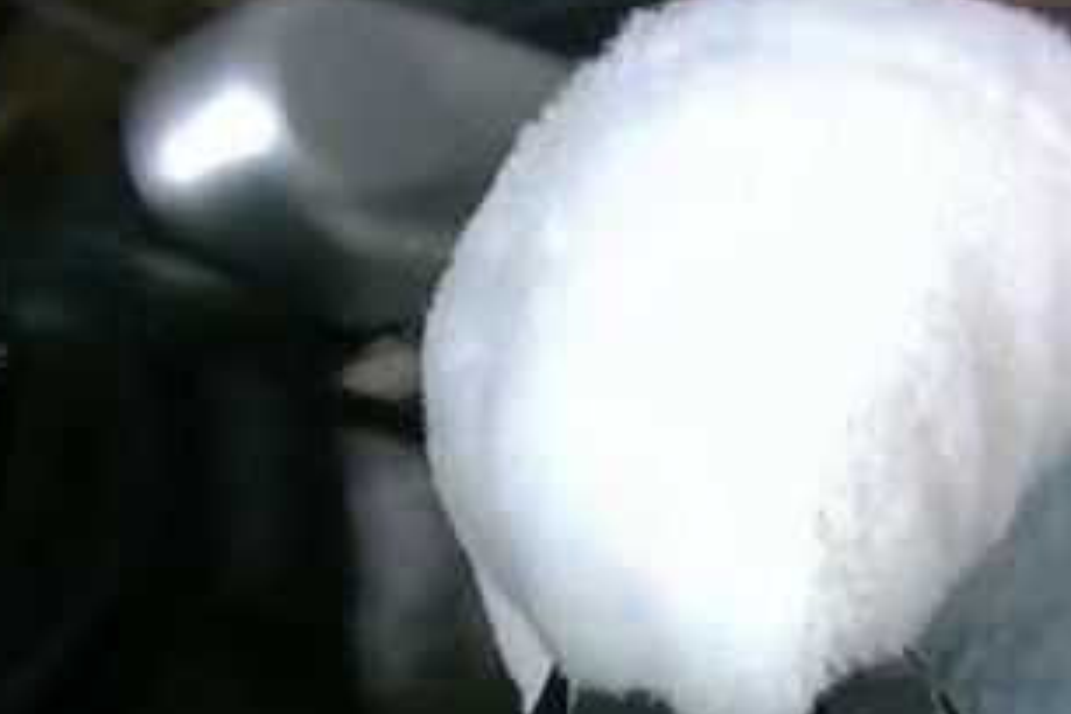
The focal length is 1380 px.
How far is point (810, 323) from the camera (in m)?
0.077
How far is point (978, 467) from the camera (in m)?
0.080
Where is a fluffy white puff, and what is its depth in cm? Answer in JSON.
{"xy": [796, 292], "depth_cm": 7.8}
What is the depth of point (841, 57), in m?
0.086
